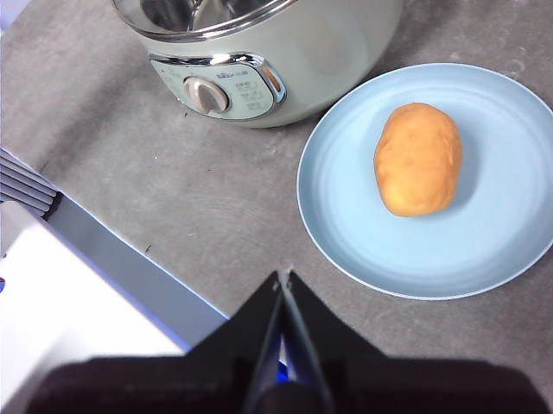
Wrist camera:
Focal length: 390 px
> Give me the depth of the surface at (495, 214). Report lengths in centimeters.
29.2
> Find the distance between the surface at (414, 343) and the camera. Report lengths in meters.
0.282
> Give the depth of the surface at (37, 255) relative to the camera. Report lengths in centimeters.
43.3
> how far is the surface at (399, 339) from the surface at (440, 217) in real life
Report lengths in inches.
3.9
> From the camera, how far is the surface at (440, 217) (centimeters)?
30.5
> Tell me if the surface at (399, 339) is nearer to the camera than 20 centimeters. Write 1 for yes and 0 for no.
0
